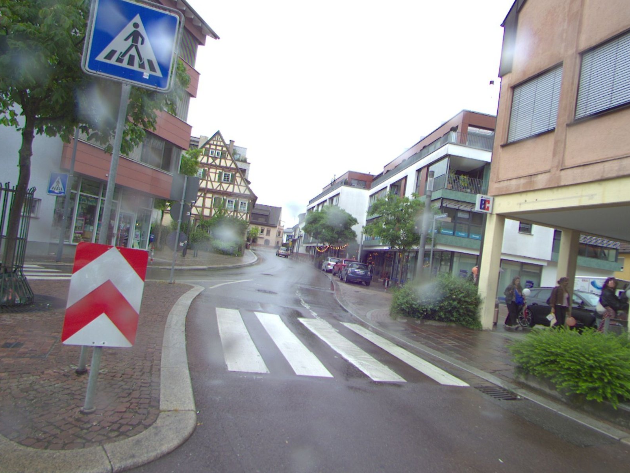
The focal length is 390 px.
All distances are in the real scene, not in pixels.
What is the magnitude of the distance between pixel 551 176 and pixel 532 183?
53 cm

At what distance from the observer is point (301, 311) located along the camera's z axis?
1034cm

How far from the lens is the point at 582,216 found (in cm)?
928

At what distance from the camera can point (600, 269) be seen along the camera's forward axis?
27.8 m

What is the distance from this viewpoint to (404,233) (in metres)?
26.6

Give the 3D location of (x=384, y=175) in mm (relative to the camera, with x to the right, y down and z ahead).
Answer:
(8283, -7003, 46561)

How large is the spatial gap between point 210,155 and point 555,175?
41.2 metres

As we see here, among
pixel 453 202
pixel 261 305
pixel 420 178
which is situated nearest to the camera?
pixel 261 305

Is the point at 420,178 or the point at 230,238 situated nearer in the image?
the point at 420,178

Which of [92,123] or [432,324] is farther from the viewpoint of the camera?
[432,324]

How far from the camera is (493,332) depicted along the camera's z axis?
10.1m

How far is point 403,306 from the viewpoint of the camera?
34.9 ft

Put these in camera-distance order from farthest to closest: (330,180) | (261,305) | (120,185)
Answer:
(330,180) > (120,185) > (261,305)

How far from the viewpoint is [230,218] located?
146 feet

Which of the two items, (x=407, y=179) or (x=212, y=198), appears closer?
(x=407, y=179)

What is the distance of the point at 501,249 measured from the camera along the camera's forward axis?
10.5 m

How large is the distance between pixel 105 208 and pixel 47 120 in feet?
37.8

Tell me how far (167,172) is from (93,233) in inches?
320

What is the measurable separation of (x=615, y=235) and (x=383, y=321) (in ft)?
23.8

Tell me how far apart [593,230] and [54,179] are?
1740 centimetres

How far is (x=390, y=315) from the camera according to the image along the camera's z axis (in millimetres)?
11659

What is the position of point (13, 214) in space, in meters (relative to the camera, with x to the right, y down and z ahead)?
(-4.74, -0.32, 6.16)

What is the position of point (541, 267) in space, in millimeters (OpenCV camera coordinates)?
(16033, 2120, 27315)
